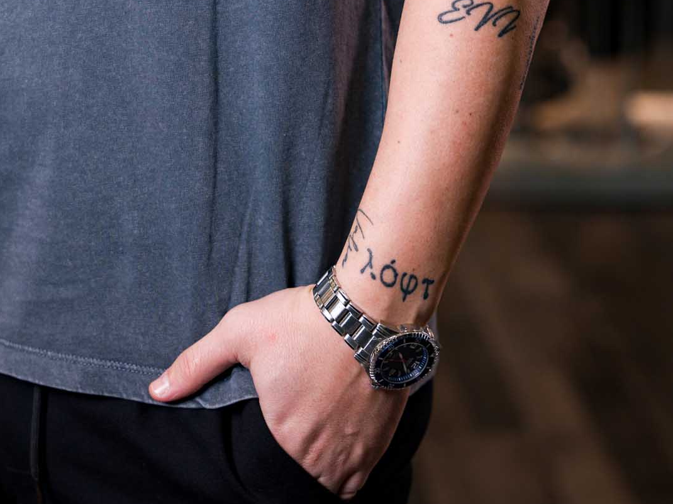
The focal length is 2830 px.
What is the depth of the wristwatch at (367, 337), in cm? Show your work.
Endpoints: (312, 291), (435, 367)
Real size ≈ 8.4 cm
Size in pixels = sqrt((435 - 312)^2 + (367 - 291)^2) = 145 px
Distance = focal length * real size / size in pixels = 2830 * 8.4 / 145 = 163.9 cm
